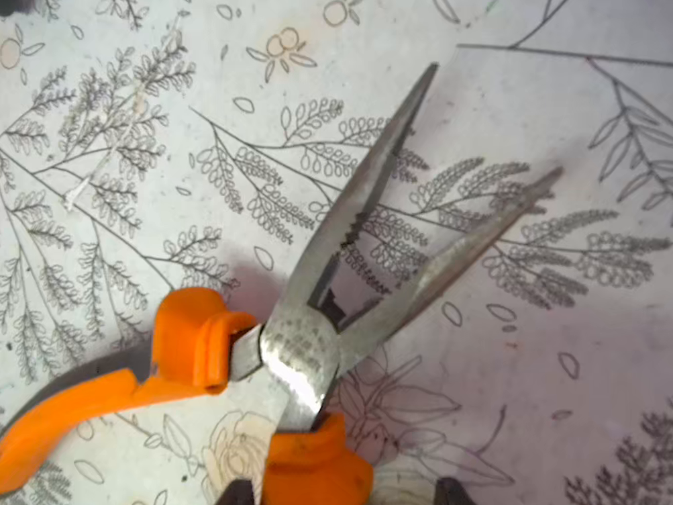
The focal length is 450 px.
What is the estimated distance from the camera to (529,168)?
3.70 inches

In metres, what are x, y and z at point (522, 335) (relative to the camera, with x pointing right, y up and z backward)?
(0.039, -0.016, -0.095)

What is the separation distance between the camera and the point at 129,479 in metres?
0.129

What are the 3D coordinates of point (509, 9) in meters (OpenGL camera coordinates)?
(0.037, 0.048, -0.095)

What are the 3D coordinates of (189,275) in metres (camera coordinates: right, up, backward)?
(-0.039, -0.006, -0.122)

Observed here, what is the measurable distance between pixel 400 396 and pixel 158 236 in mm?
76

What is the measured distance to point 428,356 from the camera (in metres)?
0.101

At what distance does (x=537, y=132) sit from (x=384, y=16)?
0.140 feet

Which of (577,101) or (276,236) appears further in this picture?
(276,236)

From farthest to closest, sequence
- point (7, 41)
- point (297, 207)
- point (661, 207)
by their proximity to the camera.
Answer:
point (7, 41)
point (297, 207)
point (661, 207)

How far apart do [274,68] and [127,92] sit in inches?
1.81

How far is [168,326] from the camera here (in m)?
0.098

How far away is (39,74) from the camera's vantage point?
14.0cm

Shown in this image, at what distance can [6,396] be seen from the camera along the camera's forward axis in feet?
0.473

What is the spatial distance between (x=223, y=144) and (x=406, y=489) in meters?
0.091

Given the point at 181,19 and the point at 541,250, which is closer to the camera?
the point at 541,250

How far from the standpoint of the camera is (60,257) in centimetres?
13.7

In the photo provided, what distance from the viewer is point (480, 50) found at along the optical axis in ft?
0.318

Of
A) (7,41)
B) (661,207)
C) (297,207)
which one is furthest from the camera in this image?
(7,41)

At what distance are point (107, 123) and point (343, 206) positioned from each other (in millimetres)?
77

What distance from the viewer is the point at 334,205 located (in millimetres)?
103

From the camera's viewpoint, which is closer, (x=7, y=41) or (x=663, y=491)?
(x=663, y=491)

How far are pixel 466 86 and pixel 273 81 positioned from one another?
0.047 metres
